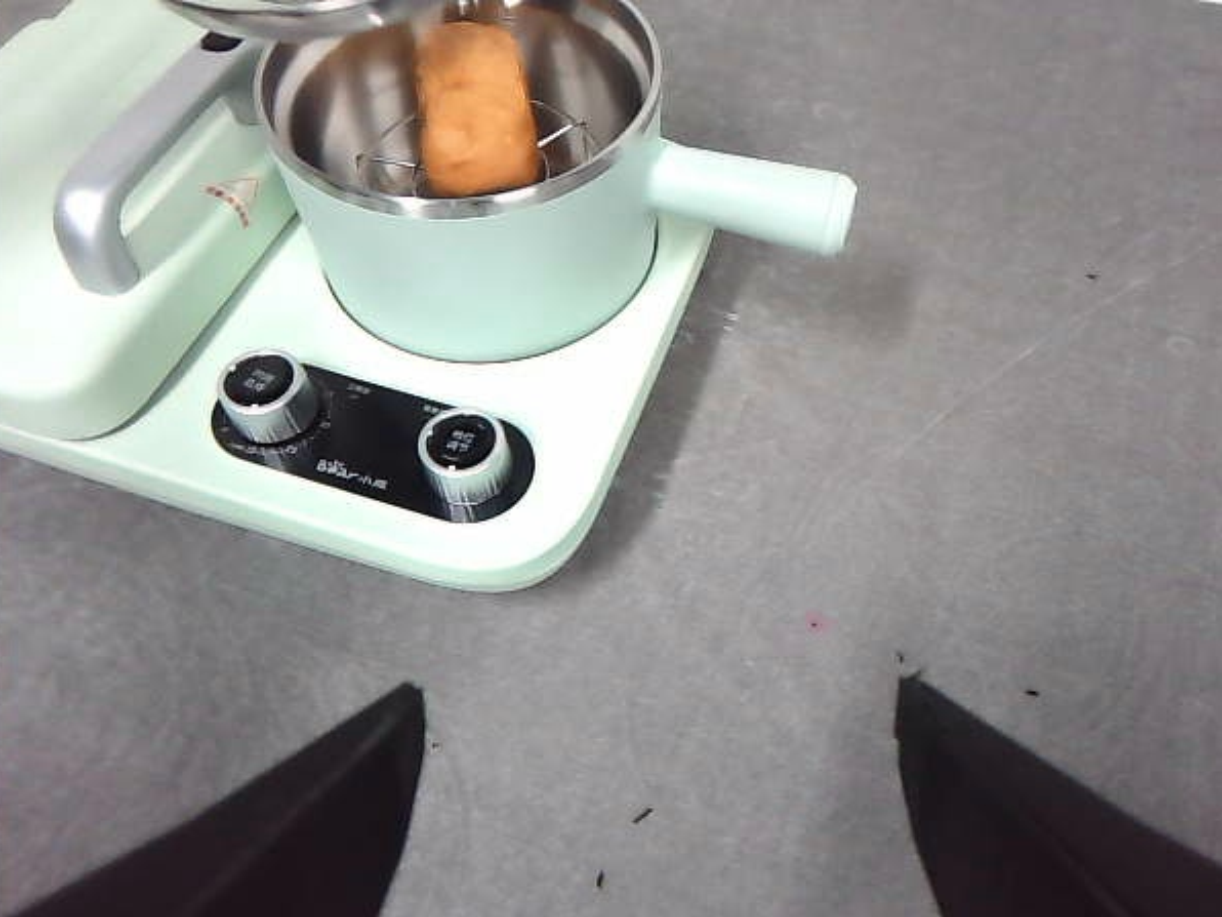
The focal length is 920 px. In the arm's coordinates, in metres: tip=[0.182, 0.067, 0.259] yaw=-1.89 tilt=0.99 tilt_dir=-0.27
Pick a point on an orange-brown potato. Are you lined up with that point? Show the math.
Orange-brown potato: at (480, 107)
Going straight down, the gripper lands: below the image
Offset right in the image ≈ -0.076 m
Offset up in the image ≈ 0.276 m
Image right, in the arm's axes = (cos(yaw), sin(yaw)) = (cos(-1.89), sin(-1.89)) = (-0.314, -0.949)
Image up, in the arm's axes = (-sin(yaw), cos(yaw)) = (0.949, -0.314)
Move = offset right * image right + offset up * image up = -0.076 * (-0.314, -0.949) + 0.276 * (0.949, -0.314) = (0.286, -0.015) m
New position = tip + move = (0.182, 0.067) + (0.286, -0.015) = (0.468, 0.052) m
Length of the move = sqrt(0.286^2 + (-0.015)^2) = 0.286 m
Lined up (within 0.02 m)? 0.286 >= 0.02, so no
